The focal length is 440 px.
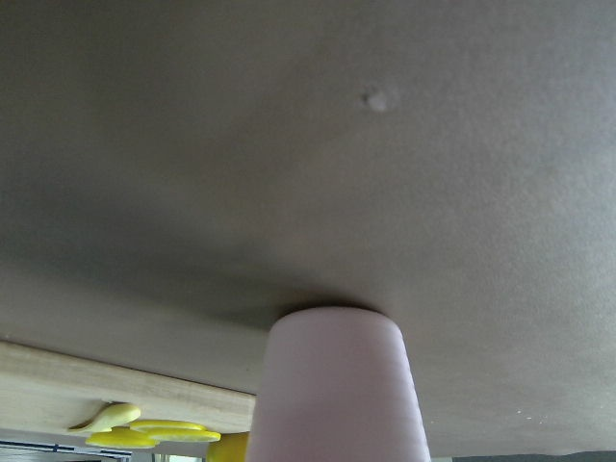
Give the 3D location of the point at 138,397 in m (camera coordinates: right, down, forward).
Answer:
(-0.105, 0.103, 0.273)

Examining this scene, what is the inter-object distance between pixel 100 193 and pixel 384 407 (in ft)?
0.37

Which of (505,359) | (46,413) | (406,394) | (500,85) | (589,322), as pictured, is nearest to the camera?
(500,85)

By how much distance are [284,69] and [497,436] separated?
562 millimetres

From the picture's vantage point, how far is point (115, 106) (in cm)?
9.0

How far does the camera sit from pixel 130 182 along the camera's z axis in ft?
0.37

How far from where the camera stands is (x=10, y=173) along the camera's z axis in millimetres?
110

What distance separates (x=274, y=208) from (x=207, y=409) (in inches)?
9.15

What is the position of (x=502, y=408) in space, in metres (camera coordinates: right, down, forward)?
(0.161, 0.149, 0.369)

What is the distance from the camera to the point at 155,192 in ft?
0.38

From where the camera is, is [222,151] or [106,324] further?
[106,324]

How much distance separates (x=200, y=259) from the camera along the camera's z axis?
0.480ft

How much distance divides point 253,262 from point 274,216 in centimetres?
3.0

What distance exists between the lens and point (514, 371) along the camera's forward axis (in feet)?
0.87

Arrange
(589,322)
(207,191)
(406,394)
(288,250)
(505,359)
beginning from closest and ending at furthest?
(207,191)
(288,250)
(406,394)
(589,322)
(505,359)

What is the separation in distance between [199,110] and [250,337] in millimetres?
147

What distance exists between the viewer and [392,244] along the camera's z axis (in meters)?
0.14

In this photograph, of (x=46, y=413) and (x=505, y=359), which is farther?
(x=46, y=413)

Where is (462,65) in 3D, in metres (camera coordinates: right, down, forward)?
(0.028, -0.030, 0.081)

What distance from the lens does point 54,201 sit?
0.392 feet

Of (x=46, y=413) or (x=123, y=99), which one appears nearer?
(x=123, y=99)

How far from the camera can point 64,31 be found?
0.08m

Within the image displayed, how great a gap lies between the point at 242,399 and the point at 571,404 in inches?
10.08
